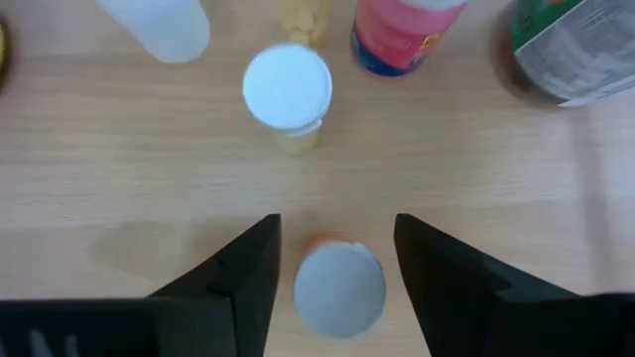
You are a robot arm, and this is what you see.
[request] Tell me the distance between the camera and the green-labelled jar.
1: 2 inches 2: 5 inches
[reply] 2
[request] How wide is the white-capped bottle seen at (289, 87) where the fingers would close on it?
1: 1 inch 2: 2 inches 3: 11 inches 4: 5 inches
[reply] 1
[request] distance the pink bottle seen at (402, 35) and the small pale-capped bottle seen at (339, 291)
1: 6 inches 2: 4 inches
[reply] 2
[request] Checking: how far is the small pale-capped bottle seen at (339, 291) from my camera right now?
1: 3 inches 2: 2 inches
[reply] 1
